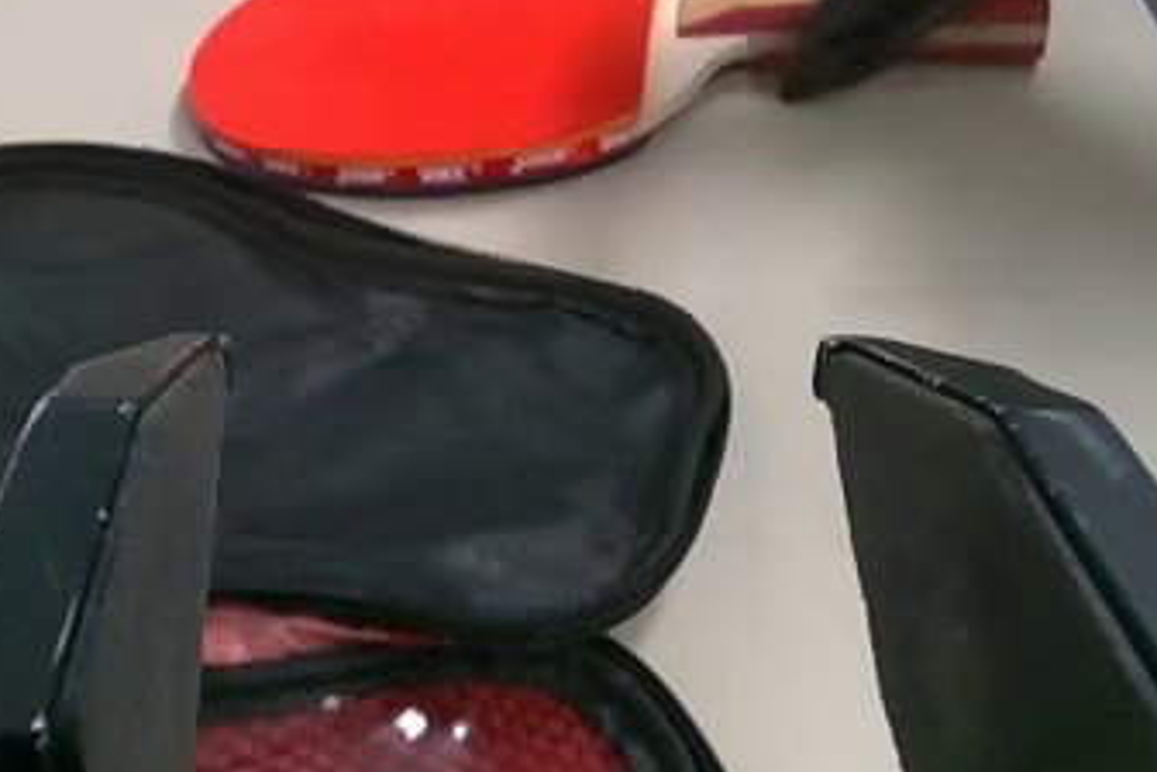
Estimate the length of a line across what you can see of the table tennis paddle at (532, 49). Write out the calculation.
Real span ≈ 17.7 cm
Edge pixels: (192, 90), (804, 18)
Span in pixels = √((804 − 192)² + (90 − 18)²) = 616 px
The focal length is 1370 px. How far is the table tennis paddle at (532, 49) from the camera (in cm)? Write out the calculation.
Depth = focal length × real span ÷ span in pixels = 1370 × 17.7 ÷ 616 = 39.4 cm
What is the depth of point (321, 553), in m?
0.248
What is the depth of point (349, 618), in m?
0.228
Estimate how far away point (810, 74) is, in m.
0.363
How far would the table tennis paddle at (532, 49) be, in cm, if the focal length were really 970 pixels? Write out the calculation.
Depth = focal length × real span ÷ span in pixels = 970 × 17.7 ÷ 616 = 27.9 cm
